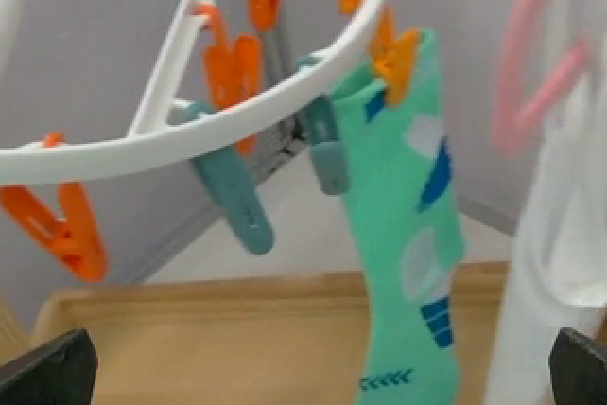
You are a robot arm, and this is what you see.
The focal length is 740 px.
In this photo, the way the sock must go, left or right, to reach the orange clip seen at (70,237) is left.
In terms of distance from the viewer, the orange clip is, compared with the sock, closer.
